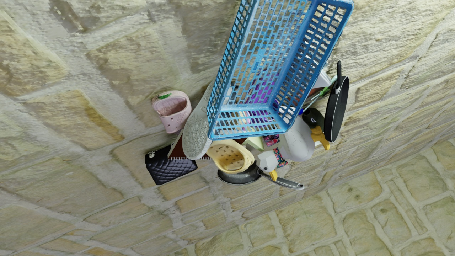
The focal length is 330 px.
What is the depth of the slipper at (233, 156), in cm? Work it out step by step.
Edge pixels: (210, 144), (247, 168)
True size across the line of sight ≈ 13.6 cm
Size in the image = √((247 - 210)² + (168 - 144)²) = 44 px
Depth = focal length × true size / size in the image = 330 × 13.6 / 44 = 102.0 cm
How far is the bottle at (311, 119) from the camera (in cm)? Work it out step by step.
Edge pixels: (305, 110), (323, 131)
True size across the line of sight ≈ 10.7 cm
Size in the image = √((323 - 305)² + (131 - 110)²) = 28 px
Depth = focal length × true size / size in the image = 330 × 10.7 / 28 = 126.1 cm
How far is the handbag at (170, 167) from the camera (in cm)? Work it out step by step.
Edge pixels: (152, 178), (194, 160)
True size across the line of sight ≈ 15.5 cm
Size in the image = √((194 - 152)² + (178 - 160)²) = 46 px
Depth = focal length × true size / size in the image = 330 × 15.5 / 46 = 111.2 cm
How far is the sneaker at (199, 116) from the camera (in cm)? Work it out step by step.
Edge pixels: (214, 81), (189, 159)
True size across the line of sight ≈ 21.9 cm
Size in the image = √((214 - 189)² + (159 - 81)²) = 82 px
Depth = focal length × true size / size in the image = 330 × 21.9 / 82 = 88.1 cm
